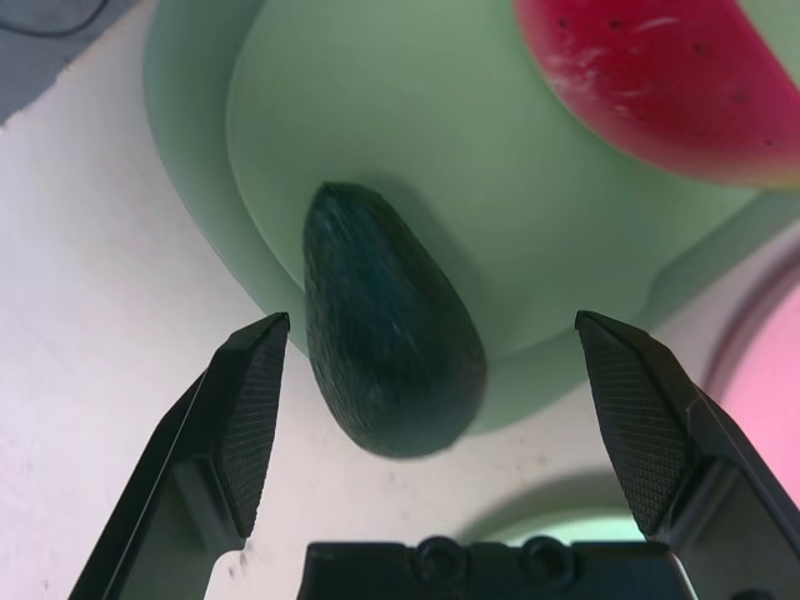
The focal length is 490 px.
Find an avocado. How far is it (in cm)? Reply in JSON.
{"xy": [389, 358], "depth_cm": 13.9}
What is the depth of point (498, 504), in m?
0.22
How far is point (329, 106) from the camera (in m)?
0.18
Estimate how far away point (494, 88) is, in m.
0.18
